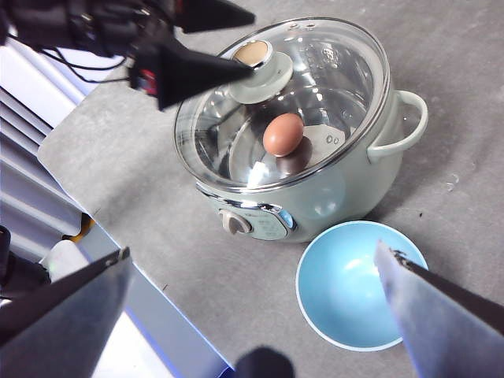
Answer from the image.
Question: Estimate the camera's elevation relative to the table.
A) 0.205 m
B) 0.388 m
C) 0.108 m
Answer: B

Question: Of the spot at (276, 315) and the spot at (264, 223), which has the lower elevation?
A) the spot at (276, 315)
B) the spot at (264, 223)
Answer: A

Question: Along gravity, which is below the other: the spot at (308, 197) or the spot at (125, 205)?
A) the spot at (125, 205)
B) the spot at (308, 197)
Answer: A

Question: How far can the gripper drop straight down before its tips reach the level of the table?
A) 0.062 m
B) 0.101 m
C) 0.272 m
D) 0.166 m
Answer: C

